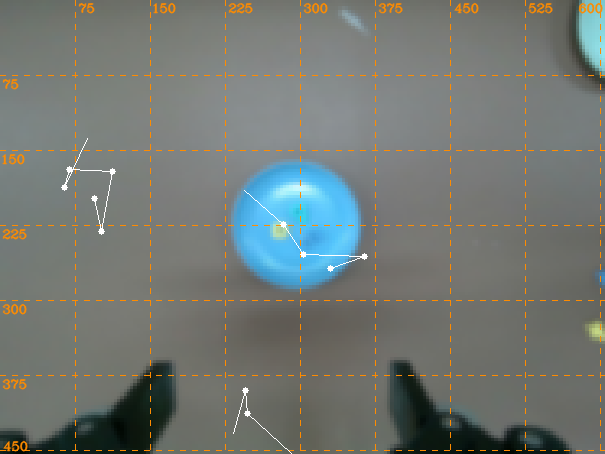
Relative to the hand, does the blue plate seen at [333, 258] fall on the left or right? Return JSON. {"result": "right"}
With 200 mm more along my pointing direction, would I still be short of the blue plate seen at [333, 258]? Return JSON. {"result": true}
